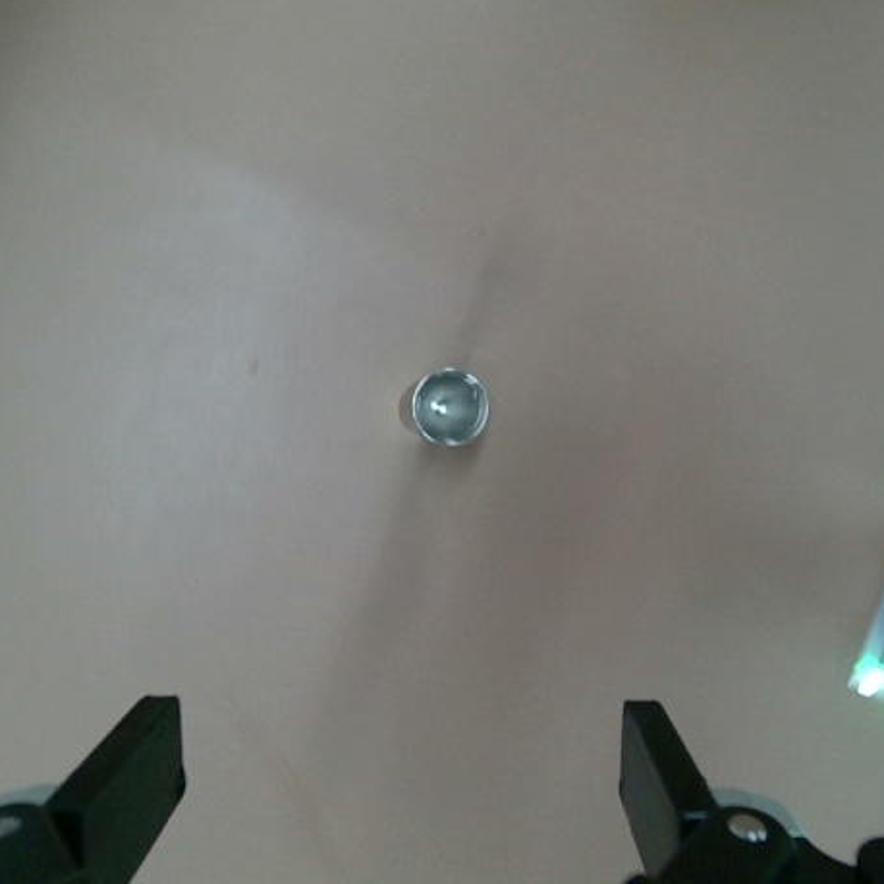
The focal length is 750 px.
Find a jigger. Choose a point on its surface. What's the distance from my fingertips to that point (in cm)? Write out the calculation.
Where the fingertips would meet: at (405, 711), depth ≈ 16.4 cm
Jigger: at (450, 408), depth ≈ 56.6 cm
Forward = object depth − fingertip depth = 56.6 − 16.4 = 40.2 cm
Right of the fingertips ≈ 0.9 cm
Down from the fingertips ≈ -7.8 cm
Straight-line distance = √(forward² + right² + down²) = √(40.2² + 0.9² + (-7.8)²) = 41.0 cm
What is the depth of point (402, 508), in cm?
57.7
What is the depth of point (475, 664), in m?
0.589
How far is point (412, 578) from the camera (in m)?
0.579
